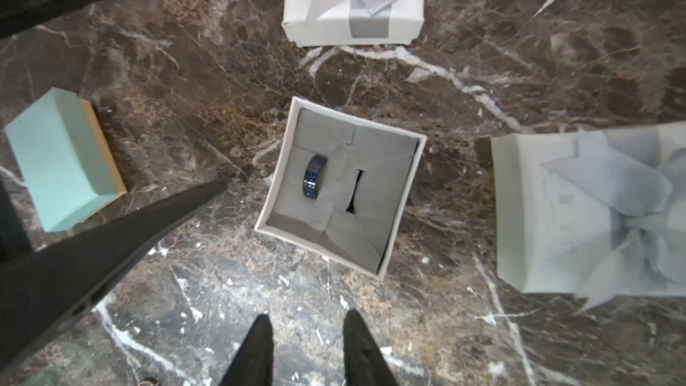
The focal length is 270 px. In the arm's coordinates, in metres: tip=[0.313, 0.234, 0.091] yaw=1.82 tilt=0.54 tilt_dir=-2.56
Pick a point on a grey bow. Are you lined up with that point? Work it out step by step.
Grey bow: at (607, 169)
Spot straight below the gripper: (331, 265)
Gap right in the image ≈ 0.130 m
Gap up in the image ≈ 0.055 m
Image right, in the arm's axes = (cos(yaw), sin(yaw)) = (cos(1.82), sin(1.82)) = (-0.247, 0.969)
Image up, in the arm's axes = (-sin(yaw), cos(yaw)) = (-0.969, -0.247)
Move = gap right × image right + gap up × image up = 0.130 × (-0.247, 0.969) + 0.055 × (-0.969, -0.247) = (-0.085, 0.112) m
Goal = tip + move = (0.313, 0.234) + (-0.085, 0.112) = (0.228, 0.346) m
Distance to move = √((-0.085)² + 0.112²) = 0.141 m
Lined up (within 0.02 m)? 0.141 ≥ 0.02, so no
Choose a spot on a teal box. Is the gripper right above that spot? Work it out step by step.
Teal box: at (56, 138)
Spot straight below the gripper: (331, 265)
Gap right in the image ≈ -0.183 m
Gap up in the image ≈ 0.077 m
Image right, in the arm's axes = (cos(yaw), sin(yaw)) = (cos(1.82), sin(1.82)) = (-0.247, 0.969)
Image up, in the arm's axes = (-sin(yaw), cos(yaw)) = (-0.969, -0.247)
Move = gap right × image right + gap up × image up = -0.183 × (-0.247, 0.969) + 0.077 × (-0.969, -0.247) = (-0.029, -0.196) m
Goal = tip + move = (0.313, 0.234) + (-0.029, -0.196) = (0.284, 0.038) m
Distance to move = √((-0.029)² + (-0.196)²) = 0.198 m
Lined up (within 0.02 m)? 0.198 ≥ 0.02, so no
